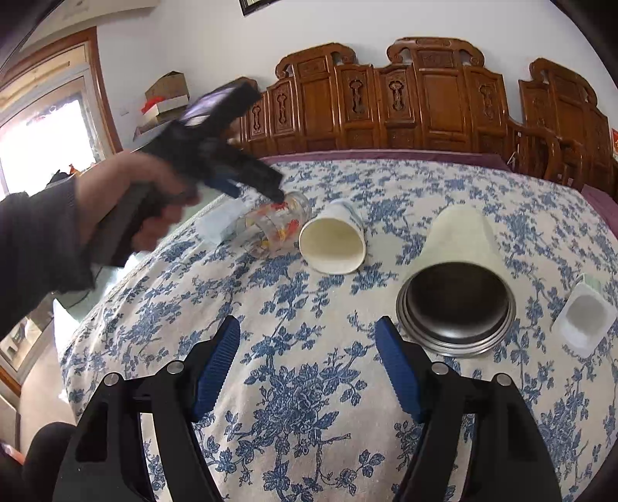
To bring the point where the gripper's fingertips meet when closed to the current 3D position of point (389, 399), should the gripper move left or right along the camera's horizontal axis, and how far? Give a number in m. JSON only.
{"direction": "right", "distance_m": 0.059}

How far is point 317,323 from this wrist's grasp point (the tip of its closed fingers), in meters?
0.093

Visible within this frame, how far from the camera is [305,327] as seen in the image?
0.718 ft

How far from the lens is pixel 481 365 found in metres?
0.141

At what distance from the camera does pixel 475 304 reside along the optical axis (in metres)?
0.157

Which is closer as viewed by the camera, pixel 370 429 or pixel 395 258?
pixel 370 429

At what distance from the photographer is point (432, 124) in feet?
3.021

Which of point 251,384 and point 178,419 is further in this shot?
point 251,384

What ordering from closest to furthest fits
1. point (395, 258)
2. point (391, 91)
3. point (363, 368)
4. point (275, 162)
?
point (363, 368)
point (395, 258)
point (391, 91)
point (275, 162)

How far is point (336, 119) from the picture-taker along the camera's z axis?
3.804 ft

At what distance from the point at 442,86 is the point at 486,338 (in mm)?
1248

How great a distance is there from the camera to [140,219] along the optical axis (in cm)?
16.0

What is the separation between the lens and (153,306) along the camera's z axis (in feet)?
0.945

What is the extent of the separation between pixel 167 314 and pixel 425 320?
29.8 centimetres

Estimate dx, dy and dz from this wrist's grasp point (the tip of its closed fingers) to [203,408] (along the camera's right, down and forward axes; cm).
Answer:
(-3.5, 1.2, -6.8)

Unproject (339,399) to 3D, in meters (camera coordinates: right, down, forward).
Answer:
(0.024, 0.104, 0.156)

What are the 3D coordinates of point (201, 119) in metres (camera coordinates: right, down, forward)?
(-0.089, -0.118, 0.159)

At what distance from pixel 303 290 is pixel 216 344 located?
0.173 meters

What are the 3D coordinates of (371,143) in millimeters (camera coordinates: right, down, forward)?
(339, -623, 1125)

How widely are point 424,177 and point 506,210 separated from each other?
198 millimetres

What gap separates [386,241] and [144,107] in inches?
89.31

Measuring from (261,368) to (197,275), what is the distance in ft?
0.646

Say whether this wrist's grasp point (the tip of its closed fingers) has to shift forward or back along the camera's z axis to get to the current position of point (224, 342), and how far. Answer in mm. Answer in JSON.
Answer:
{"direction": "back", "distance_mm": 36}

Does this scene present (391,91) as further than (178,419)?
Yes

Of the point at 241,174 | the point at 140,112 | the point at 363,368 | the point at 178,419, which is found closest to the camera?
the point at 178,419

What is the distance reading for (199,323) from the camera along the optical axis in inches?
9.75

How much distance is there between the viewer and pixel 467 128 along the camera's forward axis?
0.829m
